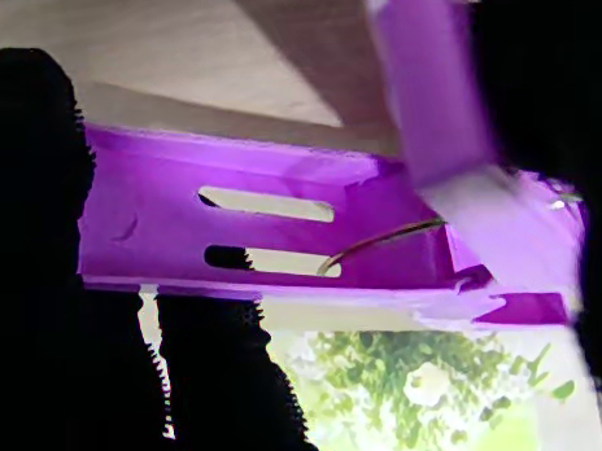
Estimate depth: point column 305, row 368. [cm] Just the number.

57.8

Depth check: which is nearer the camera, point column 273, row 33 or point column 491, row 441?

point column 273, row 33

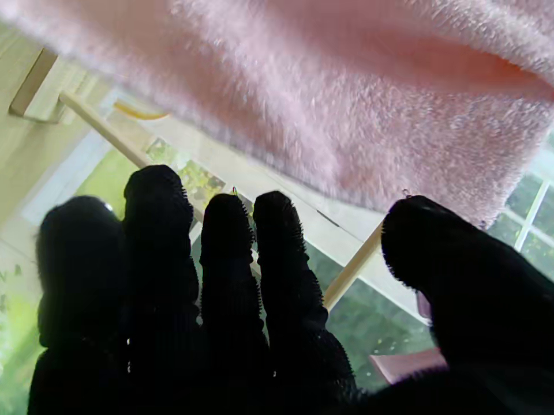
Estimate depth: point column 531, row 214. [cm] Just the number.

54.0

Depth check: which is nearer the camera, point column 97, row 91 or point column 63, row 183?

point column 97, row 91

